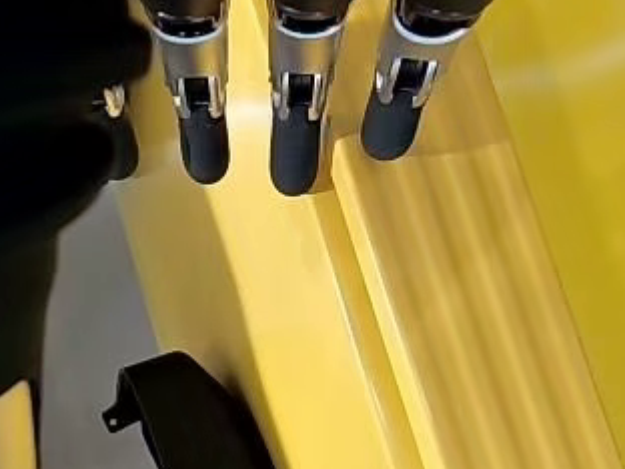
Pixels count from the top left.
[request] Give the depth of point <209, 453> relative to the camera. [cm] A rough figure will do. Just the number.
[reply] 11
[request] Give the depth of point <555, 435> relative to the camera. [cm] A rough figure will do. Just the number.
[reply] 7
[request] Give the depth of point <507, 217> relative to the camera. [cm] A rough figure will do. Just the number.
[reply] 7
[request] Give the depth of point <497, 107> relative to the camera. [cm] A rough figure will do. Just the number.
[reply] 8
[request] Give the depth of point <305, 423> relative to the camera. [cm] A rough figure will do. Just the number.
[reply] 9
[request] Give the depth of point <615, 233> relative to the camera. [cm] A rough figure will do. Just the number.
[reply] 19
